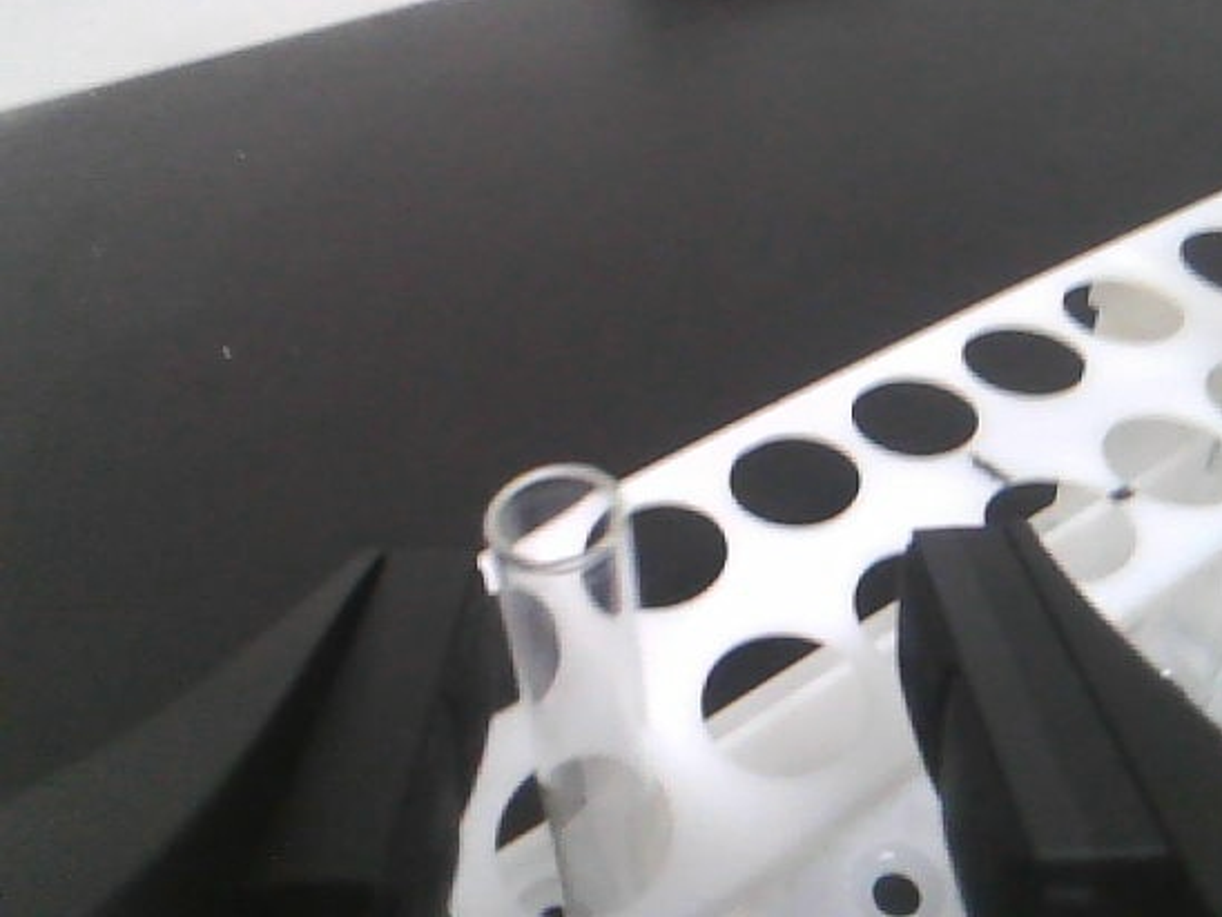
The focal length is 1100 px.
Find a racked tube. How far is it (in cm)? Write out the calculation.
Location: (558, 525)
Opposite edges: (522, 700), (641, 680)
Size in pixels = √((641 - 522)² + (700 - 680)²) = 121 px
True size ≈ 1.5 cm
Distance = focal length × true size / size in pixels = 1100 × 1.5 / 121 = 13.6 cm
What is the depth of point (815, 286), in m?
0.404
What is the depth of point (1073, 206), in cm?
43.7
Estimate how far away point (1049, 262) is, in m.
0.409
